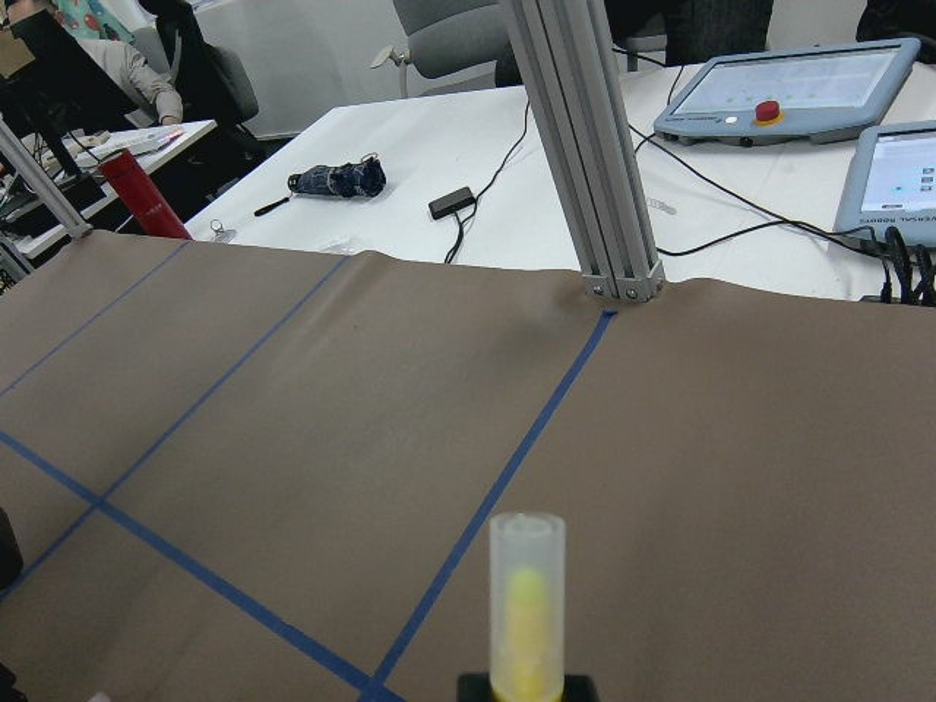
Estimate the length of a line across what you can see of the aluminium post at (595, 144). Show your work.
Actual size: about 6.6 cm
Endpoints: (545, 158), (629, 135)
Size in the image = sqrt((629 - 545)^2 + (158 - 135)^2) = 87 px
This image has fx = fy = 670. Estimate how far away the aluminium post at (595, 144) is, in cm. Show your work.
Depth = focal length * actual size / size in the image = 670 * 6.6 / 87 = 50.8 cm
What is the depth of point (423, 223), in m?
1.093
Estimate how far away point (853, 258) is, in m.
0.688
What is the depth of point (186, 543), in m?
0.581
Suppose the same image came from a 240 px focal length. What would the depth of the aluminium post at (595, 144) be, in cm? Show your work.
Depth = focal length * actual size / size in the image = 240 * 6.6 / 87 = 18.2 cm
